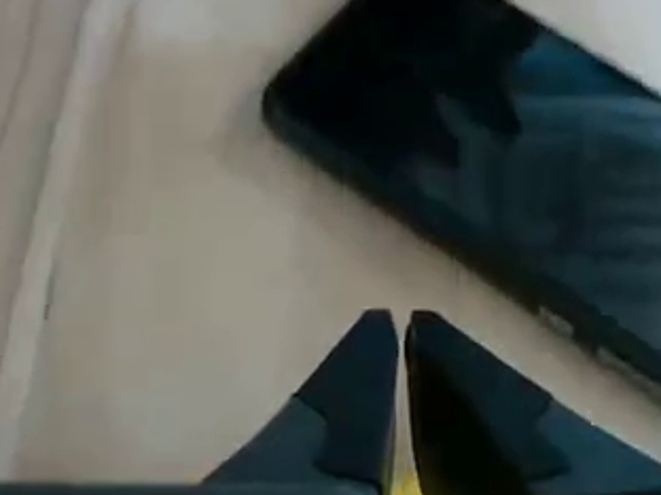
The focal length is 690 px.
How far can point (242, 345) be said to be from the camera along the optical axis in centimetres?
15.2

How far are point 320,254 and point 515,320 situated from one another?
0.048 metres

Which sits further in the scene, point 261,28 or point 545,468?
point 261,28

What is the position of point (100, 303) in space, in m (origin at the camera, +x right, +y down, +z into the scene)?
(-0.050, 0.012, 0.152)

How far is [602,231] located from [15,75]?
150 mm

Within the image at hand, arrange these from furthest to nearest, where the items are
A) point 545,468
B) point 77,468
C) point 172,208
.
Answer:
point 172,208, point 77,468, point 545,468

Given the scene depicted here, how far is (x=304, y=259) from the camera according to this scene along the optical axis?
6.35 inches

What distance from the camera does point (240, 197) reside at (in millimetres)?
166

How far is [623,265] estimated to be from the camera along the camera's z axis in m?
0.165

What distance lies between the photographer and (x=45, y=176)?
16.2 cm

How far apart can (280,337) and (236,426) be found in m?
0.021

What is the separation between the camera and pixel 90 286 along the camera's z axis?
0.504ft

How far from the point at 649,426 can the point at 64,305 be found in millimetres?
132

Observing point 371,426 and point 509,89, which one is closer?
point 371,426

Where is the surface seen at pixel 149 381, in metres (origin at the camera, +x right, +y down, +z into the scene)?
(-0.038, 0.028, 0.147)

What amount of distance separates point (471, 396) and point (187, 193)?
0.106 metres

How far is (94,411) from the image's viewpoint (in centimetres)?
14.4

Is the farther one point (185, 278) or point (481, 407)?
point (185, 278)

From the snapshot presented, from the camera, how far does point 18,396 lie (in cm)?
14.3

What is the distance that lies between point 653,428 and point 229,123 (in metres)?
0.123

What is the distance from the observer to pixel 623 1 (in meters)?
0.205

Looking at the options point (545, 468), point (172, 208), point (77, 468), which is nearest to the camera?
point (545, 468)

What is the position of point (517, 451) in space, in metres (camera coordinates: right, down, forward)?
(0.017, 0.019, 0.064)
